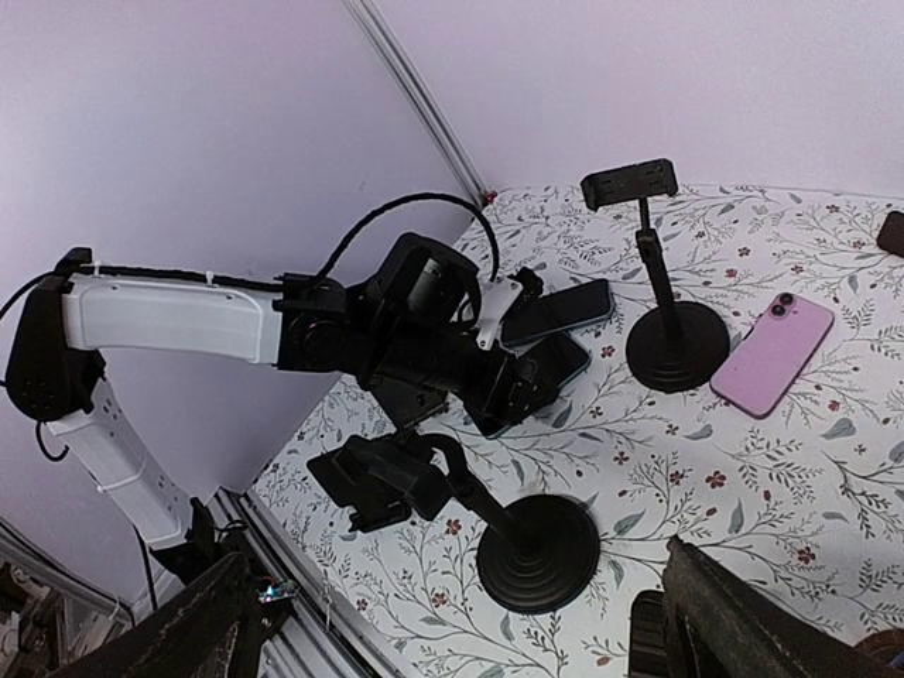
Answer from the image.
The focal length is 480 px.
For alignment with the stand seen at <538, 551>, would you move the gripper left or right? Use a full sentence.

Compared with the jaws, the stand seen at <538, 551> is off to the right.

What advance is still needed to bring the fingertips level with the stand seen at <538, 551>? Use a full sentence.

Looking down the gripper's axis, the fingertips are behind the stand seen at <538, 551> by 0.204 m.

